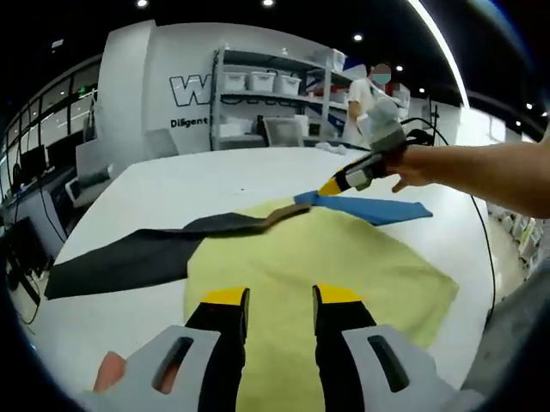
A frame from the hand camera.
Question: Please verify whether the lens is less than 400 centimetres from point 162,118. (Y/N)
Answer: Y

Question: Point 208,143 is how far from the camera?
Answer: approx. 233 centimetres

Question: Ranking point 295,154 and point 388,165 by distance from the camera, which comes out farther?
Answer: point 295,154

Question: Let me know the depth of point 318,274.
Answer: approx. 22 centimetres

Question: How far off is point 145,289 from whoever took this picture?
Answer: approx. 17 centimetres

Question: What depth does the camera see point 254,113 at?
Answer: approx. 247 centimetres

